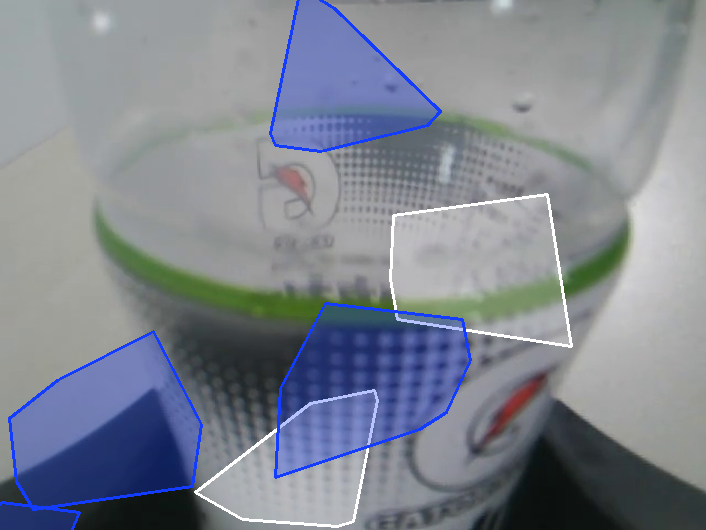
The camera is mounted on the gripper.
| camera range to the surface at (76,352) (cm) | 25 |
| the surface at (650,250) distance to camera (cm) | 25 |
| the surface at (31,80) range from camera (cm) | 41 |
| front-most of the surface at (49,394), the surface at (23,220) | surface at (49,394) |
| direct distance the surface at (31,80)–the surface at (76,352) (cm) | 26 |
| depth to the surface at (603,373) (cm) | 20 |
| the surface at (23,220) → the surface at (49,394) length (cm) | 17 |
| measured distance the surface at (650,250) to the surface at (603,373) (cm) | 8 |
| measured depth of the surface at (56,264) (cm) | 31 |
